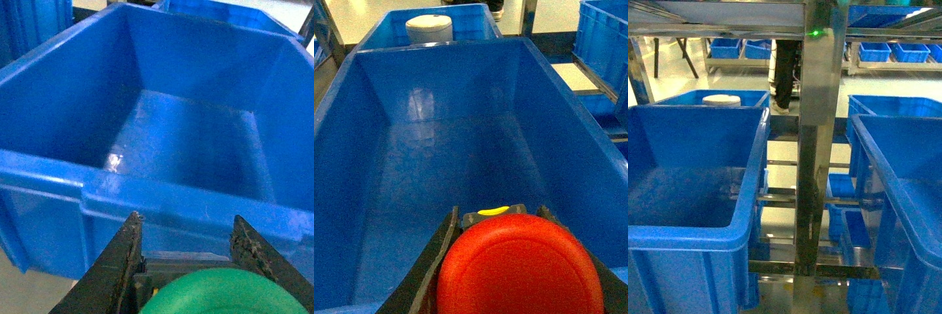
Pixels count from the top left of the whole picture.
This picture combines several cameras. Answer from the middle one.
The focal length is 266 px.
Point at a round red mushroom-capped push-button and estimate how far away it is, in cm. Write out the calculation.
Pixel: (520, 268)
Endpoints: (442, 263), (592, 263)
Size in pixels = 592 - 442 = 150 px
True size ≈ 3.6 cm
Depth = focal length · true size / size in pixels = 266 · 3.6 / 150 = 6.4 cm
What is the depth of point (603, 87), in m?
0.774
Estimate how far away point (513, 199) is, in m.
0.456
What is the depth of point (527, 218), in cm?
6.6
